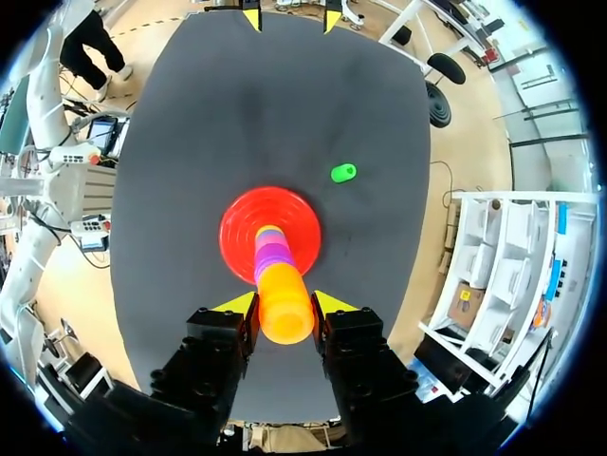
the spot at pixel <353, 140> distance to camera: 34.5 cm
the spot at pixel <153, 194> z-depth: 31.1 cm
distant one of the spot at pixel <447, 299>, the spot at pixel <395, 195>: the spot at pixel <447, 299>
